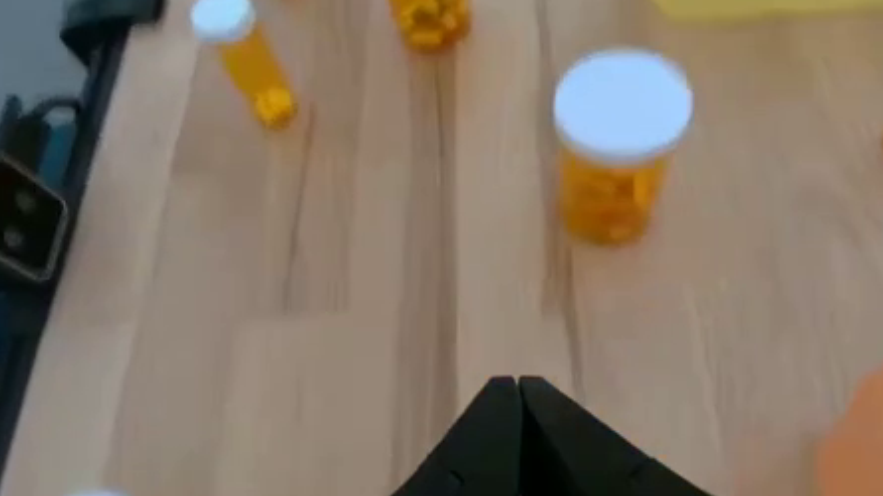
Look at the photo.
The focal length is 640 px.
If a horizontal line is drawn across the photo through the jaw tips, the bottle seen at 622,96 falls above it.
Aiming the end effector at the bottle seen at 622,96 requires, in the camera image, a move up.
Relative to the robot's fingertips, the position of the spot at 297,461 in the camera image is lower.
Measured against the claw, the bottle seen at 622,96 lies right.
